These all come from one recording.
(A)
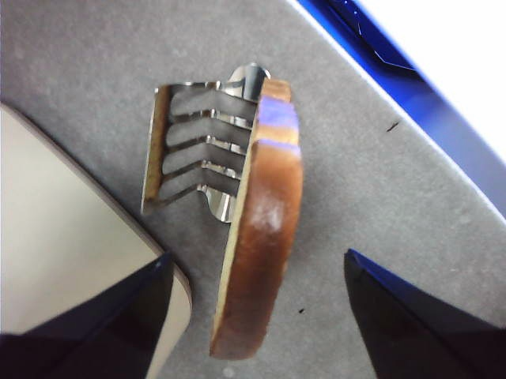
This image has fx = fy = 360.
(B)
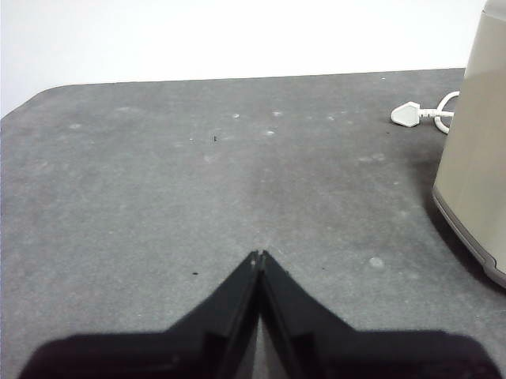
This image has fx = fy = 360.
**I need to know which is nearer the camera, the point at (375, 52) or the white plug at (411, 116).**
I'd say the white plug at (411, 116).

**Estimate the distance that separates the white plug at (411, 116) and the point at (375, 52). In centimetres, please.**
Around 27.8 cm.

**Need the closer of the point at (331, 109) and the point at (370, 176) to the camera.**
I'd say the point at (370, 176).

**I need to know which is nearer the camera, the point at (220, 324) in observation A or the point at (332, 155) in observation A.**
The point at (220, 324) in observation A is closer to the camera.

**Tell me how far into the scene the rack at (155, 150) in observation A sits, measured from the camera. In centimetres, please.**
About 21.5 cm from the camera.

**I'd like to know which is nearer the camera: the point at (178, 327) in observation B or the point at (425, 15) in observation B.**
Looks like the point at (178, 327) in observation B.

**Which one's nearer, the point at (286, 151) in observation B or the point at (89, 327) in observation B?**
That would be the point at (89, 327) in observation B.

